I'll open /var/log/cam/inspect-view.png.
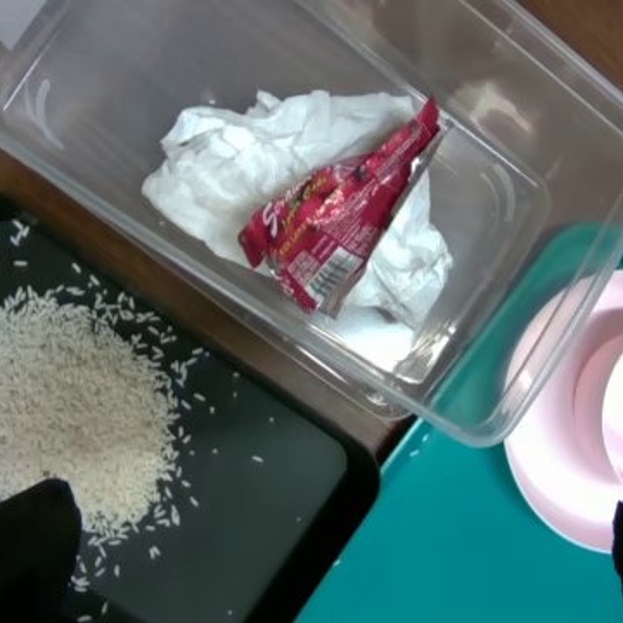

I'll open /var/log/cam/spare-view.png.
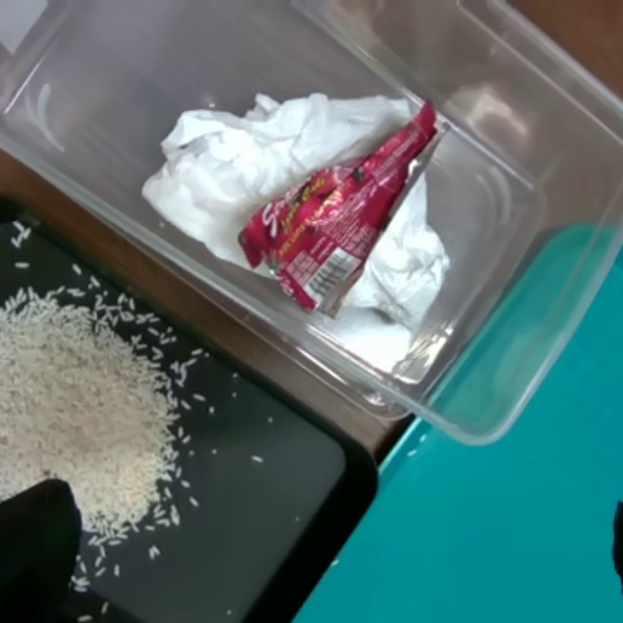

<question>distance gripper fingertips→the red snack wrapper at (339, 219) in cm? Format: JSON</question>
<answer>{"value_cm": 22.7}</answer>
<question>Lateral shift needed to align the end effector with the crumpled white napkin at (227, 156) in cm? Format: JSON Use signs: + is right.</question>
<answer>{"right_cm": -6.6}</answer>
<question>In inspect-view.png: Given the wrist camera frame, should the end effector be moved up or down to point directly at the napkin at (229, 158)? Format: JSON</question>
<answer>{"value": "up"}</answer>
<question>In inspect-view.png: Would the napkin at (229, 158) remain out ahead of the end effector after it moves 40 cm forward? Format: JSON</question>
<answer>{"value": false}</answer>
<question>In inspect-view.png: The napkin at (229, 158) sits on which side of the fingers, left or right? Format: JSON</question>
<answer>{"value": "left"}</answer>
